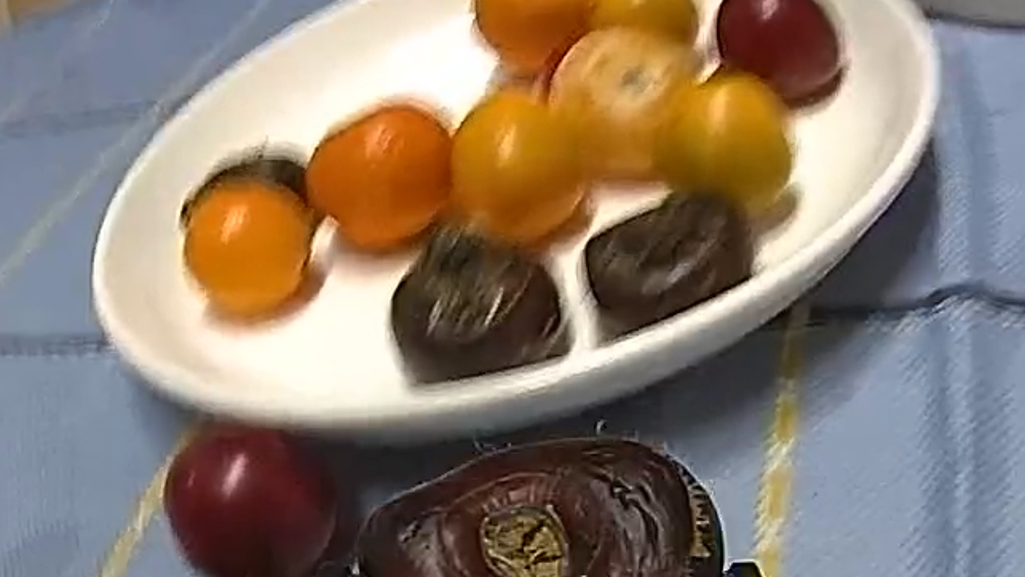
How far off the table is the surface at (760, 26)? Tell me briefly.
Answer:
Its height is 35 mm.
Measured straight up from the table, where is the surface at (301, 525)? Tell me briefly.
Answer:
It's 21 mm up.
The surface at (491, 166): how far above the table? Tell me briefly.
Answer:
It's 33 mm up.
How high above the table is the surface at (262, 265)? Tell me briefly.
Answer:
Its height is 25 mm.
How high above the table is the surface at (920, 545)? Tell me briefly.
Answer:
Its height is 0 mm.
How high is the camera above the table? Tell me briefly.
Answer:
It's 165 mm up.
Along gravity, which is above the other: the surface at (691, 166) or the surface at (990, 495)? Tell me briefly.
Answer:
The surface at (691, 166) is higher.
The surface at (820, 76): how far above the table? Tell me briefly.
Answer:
It's 18 mm up.
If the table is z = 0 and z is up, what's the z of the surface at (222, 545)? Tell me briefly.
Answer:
It's 25 mm up.
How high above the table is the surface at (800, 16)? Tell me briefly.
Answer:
Its height is 36 mm.
